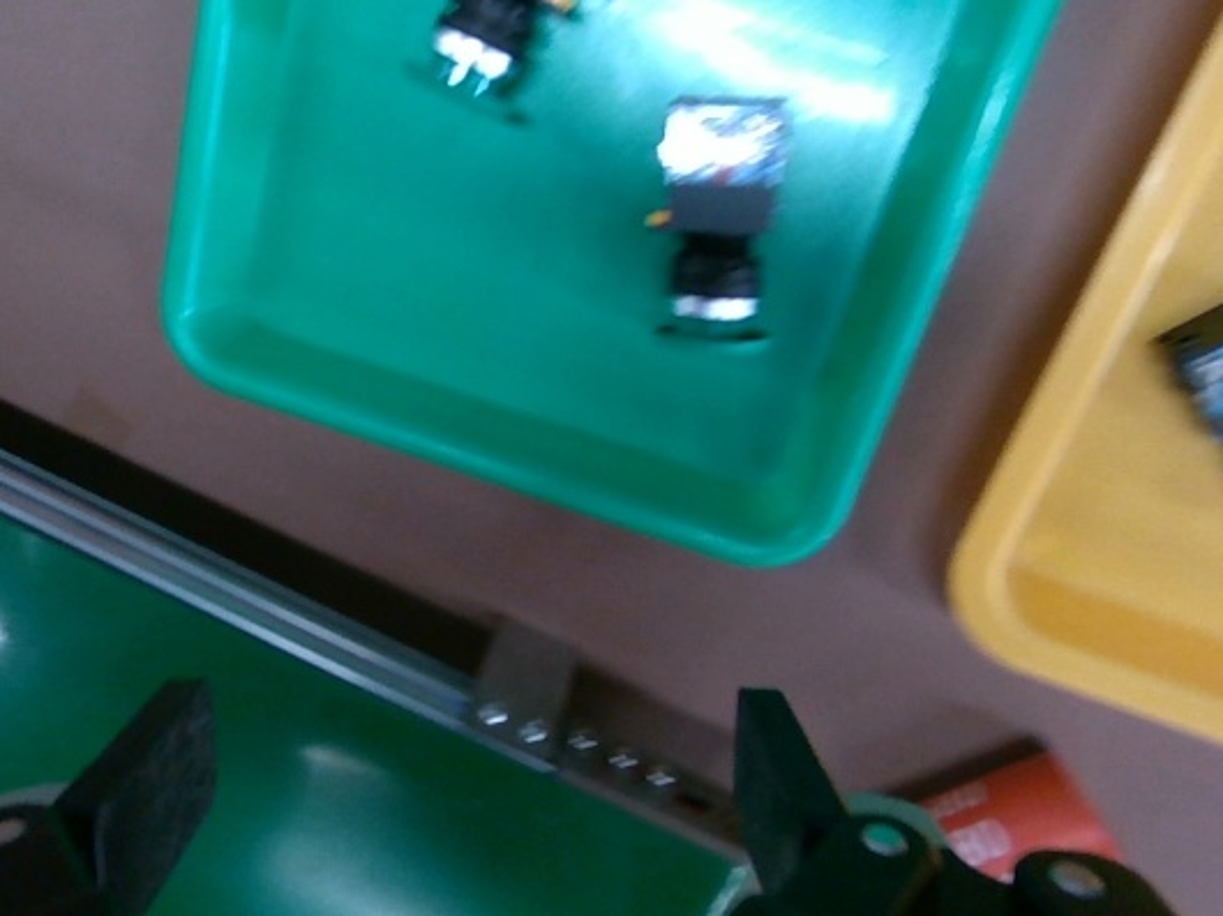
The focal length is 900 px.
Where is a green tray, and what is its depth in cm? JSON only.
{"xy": [328, 291], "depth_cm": 33.5}
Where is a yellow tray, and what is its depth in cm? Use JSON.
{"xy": [1113, 568], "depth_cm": 30.8}
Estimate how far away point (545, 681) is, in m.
0.332
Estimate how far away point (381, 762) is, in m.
0.305
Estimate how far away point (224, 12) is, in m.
0.290
